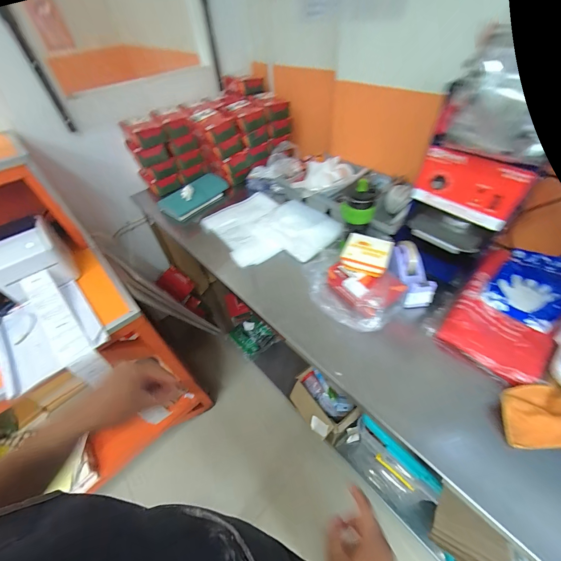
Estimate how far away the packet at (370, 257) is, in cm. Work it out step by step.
Opposite edges: (342, 249), (389, 260)
Physical span ≈ 13.0 cm
Span in pixels = √((389 − 342)² + (260 − 249)²) = 48 px
Focal length ≈ 260 px
Depth = focal length × physical span ÷ span in pixels = 260 × 13.0 ÷ 48 = 70.4 cm
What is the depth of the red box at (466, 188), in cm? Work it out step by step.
Opposite edges: (421, 166), (520, 203)
Physical span ≈ 23.0 cm
Span in pixels = √((520 − 421)² + (203 − 166)²) = 106 px
Depth = focal length × physical span ÷ span in pixels = 260 × 23.0 ÷ 106 = 56.4 cm
